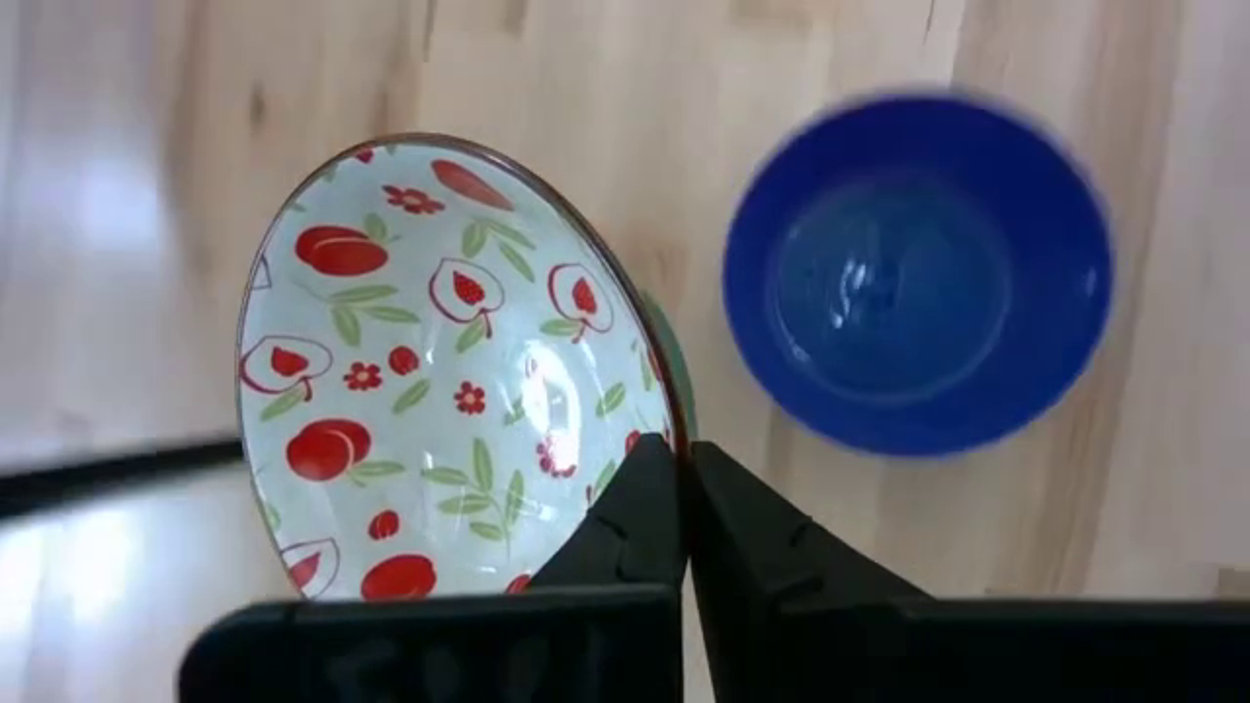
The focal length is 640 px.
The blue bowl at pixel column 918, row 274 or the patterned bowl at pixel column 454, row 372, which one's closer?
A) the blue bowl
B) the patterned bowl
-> B
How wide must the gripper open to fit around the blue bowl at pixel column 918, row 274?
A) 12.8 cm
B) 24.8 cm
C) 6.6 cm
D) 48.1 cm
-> A
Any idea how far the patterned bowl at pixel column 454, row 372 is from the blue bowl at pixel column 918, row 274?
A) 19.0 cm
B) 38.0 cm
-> A
